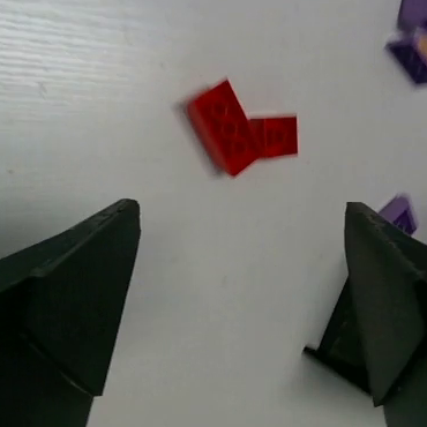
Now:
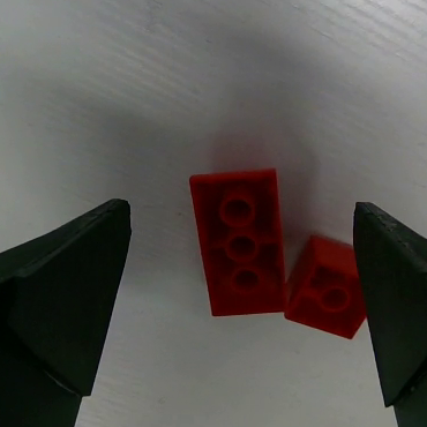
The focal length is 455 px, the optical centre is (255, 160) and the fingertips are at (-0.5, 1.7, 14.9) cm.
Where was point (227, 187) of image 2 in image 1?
[211, 96]
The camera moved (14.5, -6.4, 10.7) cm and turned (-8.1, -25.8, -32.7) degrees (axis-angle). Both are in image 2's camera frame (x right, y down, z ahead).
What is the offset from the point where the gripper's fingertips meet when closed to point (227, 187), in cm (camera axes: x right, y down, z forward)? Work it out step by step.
Match in image 1: (211, 96)
Lens distortion: small
Corrected for the turn = (211, 96) rotated by (8.1, 25.8, 32.7) degrees = (482, 70)
Disparity in x = 482 - 227 = 255 px
Pixels from centre = 482 - 255 = 227 px
Depth = (focal length * move right - pixels from centre * move ahead) / disparity = (455 * 14.5 - 227 * 10.7) / 255 = (6597.5 - 2428.9) / 255 = 4168.6 / 255 = 16.3 cm
Right of the camera = (x - centre x) * depth / focal length = (227 - 255) * 16.3 / 455 = -1.0 cm
Down from the camera = (y - centre y) * depth / focal length = (187 - 160) * 16.3 / 455 = 1.0 cm
Offset = (right, down, depth) - fingertips = (-1.0, 1.0, 16.3) - (-0.5, 1.7, 14.9) = (-0.5, -0.7, 1.4) cm
Between the fingers? maybe
